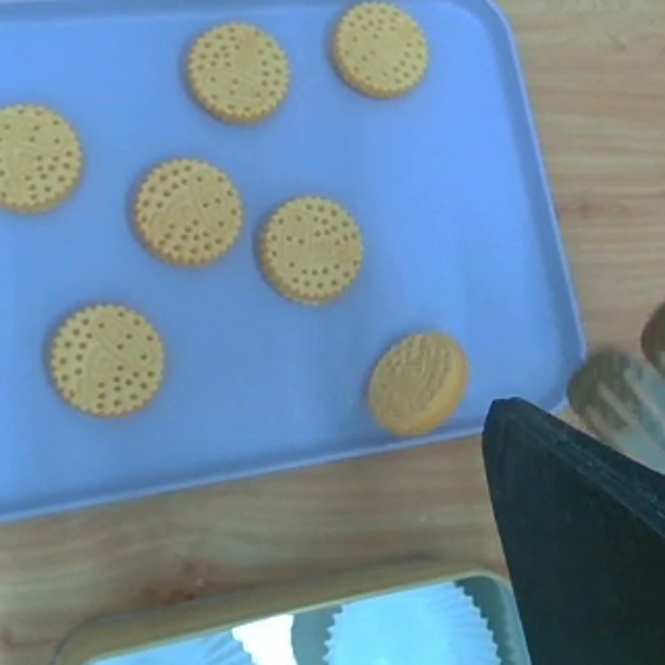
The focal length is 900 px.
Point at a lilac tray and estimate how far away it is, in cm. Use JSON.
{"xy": [422, 158], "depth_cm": 43.3}
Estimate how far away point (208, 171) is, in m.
0.402
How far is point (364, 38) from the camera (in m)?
0.431
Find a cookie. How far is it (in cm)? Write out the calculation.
Location: (183, 202)
Edges: (134, 211), (242, 211)
Apparent size = 242 - 134 = 108 px
True size ≈ 4.8 cm
Distance from the camera = focal length · true size / apparent size = 900 · 4.8 / 108 = 40.0 cm
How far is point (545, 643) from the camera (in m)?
0.118
